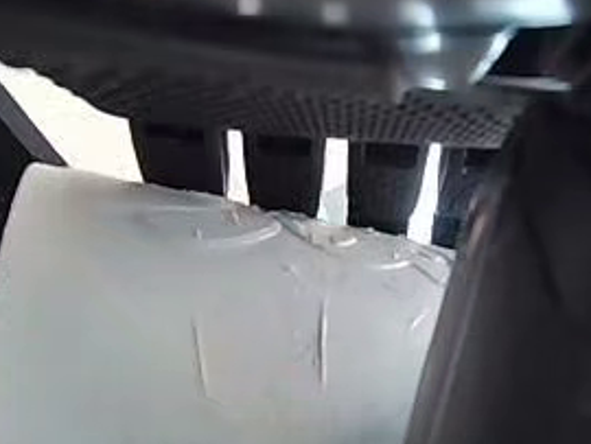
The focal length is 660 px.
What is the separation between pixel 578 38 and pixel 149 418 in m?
0.076

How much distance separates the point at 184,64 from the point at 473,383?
0.039 m

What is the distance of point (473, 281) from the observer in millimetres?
61

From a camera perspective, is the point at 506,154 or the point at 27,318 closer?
the point at 506,154

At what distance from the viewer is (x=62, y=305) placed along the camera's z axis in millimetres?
101

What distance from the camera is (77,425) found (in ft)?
0.320

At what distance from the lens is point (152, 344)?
0.329ft

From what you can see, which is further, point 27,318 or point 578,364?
point 27,318

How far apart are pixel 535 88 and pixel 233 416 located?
6.4 cm

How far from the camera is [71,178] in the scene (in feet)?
0.363

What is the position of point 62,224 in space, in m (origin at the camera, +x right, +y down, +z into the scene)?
(-0.034, 0.001, 0.106)

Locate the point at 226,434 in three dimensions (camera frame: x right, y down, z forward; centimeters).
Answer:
(-1.0, 3.1, 9.8)

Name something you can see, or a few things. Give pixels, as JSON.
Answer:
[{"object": "mug", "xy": [189, 421]}]

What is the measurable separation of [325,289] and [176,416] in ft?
0.095

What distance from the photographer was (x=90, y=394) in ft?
0.323

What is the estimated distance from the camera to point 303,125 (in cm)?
9.4

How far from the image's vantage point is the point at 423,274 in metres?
0.106
